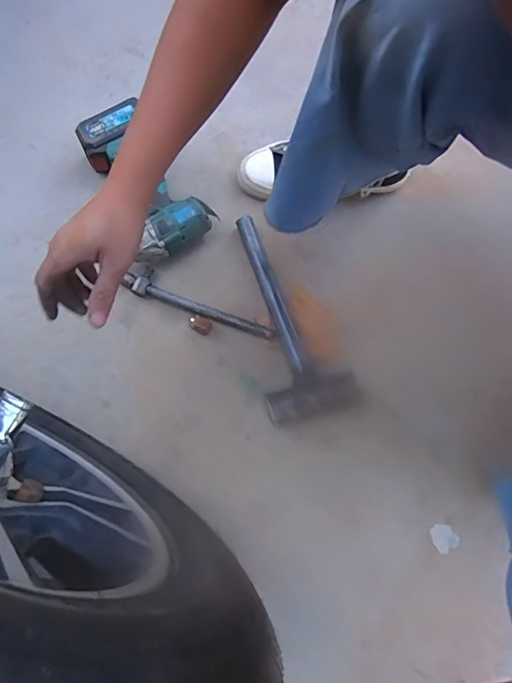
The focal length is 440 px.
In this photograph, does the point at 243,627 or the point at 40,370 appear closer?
the point at 243,627

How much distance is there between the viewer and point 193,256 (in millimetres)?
652

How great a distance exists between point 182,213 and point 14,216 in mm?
289

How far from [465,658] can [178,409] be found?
414mm

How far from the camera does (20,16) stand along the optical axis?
756 millimetres

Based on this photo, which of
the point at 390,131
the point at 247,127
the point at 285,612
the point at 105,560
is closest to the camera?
the point at 105,560

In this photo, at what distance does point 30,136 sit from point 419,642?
89.5cm

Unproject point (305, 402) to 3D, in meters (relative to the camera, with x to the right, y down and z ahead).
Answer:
(0.052, 0.068, 0.585)

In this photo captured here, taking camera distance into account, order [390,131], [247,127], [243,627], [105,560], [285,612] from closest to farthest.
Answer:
[243,627]
[105,560]
[390,131]
[285,612]
[247,127]

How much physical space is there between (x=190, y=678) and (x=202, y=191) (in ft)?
2.095

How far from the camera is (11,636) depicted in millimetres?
145

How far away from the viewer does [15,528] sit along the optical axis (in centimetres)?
30.6

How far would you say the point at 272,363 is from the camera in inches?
24.52

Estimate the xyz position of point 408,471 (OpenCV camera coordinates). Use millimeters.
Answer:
(176, 150, 618)

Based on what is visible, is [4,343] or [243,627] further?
[4,343]

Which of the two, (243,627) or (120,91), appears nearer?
(243,627)

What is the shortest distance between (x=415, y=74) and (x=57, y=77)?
767mm

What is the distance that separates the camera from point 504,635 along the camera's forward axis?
1.946 ft

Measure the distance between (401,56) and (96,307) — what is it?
292mm

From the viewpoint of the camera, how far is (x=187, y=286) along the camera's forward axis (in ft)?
2.139

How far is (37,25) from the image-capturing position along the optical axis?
2.549 ft

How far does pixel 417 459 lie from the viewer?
620 millimetres

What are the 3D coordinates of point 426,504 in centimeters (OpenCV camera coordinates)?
(19.4, 18.7, 61.5)
